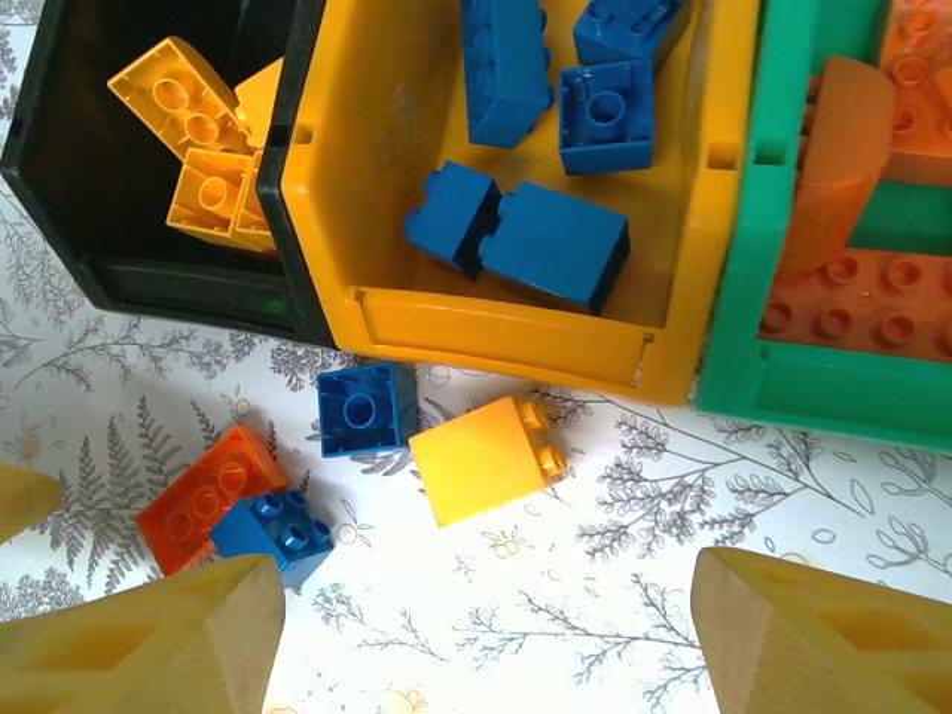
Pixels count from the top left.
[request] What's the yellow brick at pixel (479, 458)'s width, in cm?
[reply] 3.1 centimetres
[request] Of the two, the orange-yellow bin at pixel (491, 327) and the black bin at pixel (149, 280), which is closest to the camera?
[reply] the orange-yellow bin
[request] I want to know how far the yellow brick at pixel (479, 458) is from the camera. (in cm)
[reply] 18.8 centimetres
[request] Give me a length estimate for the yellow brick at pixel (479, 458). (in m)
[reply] 0.044 metres
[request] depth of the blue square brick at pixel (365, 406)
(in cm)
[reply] 21.9 centimetres
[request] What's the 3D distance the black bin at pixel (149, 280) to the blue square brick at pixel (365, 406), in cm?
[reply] 9.9 centimetres
